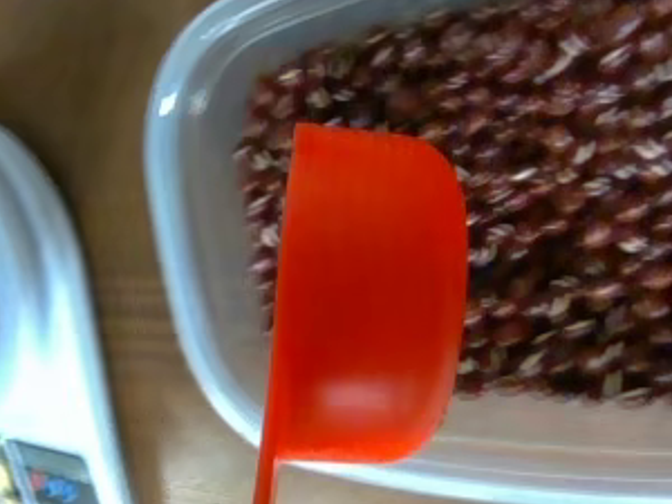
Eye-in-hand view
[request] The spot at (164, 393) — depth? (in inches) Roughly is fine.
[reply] The camera is 13 inches from the spot at (164, 393).
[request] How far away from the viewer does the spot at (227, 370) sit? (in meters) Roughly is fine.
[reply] Roughly 0.19 meters from the viewpoint.
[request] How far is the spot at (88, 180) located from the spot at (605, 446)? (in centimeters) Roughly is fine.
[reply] About 25 centimeters, straight-line.
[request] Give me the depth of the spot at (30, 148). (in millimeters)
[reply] It's about 340 millimeters away.
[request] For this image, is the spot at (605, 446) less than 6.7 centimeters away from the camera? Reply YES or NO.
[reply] NO
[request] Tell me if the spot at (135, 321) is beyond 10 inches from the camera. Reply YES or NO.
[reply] YES
